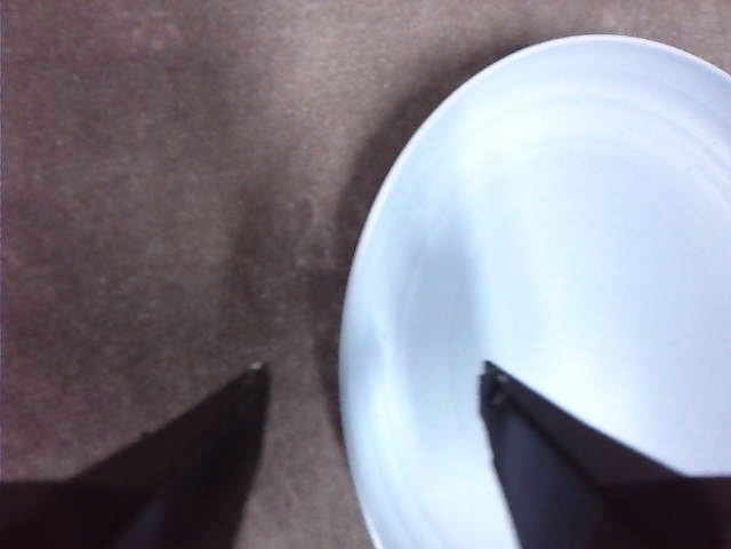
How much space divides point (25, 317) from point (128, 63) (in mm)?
76

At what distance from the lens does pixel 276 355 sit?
15.2 centimetres

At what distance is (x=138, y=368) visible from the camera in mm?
141

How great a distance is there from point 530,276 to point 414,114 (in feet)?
0.220

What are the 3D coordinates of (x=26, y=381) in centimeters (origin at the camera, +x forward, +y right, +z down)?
(13.3, -8.9, 2.7)

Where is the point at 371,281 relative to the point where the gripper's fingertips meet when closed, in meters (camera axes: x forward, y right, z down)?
(0.013, -0.001, -0.025)

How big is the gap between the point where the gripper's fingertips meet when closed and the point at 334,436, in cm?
3.2

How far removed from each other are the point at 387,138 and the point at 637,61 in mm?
90

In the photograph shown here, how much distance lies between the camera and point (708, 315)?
19.7cm

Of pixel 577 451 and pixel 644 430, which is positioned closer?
pixel 577 451

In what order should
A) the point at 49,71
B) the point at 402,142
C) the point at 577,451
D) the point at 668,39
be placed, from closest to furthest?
the point at 577,451, the point at 49,71, the point at 402,142, the point at 668,39

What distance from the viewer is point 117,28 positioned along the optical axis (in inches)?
5.89

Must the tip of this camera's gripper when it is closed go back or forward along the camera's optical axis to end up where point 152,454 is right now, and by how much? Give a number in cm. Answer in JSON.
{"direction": "back", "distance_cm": 4.6}

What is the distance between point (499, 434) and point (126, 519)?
0.076 metres

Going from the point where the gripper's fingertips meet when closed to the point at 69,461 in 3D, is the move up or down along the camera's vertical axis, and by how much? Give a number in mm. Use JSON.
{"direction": "down", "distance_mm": 21}

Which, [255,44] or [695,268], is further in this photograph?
[695,268]

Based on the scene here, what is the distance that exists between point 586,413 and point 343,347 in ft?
0.298

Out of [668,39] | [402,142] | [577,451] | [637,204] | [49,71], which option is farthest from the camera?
[668,39]

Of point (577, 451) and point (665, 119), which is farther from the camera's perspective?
point (665, 119)

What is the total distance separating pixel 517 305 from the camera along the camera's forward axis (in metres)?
0.174

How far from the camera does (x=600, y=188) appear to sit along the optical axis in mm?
188

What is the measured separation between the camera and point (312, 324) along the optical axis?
0.156 meters

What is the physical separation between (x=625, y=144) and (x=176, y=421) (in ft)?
0.577

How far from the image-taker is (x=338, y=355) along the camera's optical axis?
0.158 m

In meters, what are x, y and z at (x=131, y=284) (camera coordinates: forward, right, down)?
(0.143, -0.066, 0.002)

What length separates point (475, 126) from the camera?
0.163 metres

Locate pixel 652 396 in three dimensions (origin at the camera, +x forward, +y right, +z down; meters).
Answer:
(0.186, 0.099, 0.043)
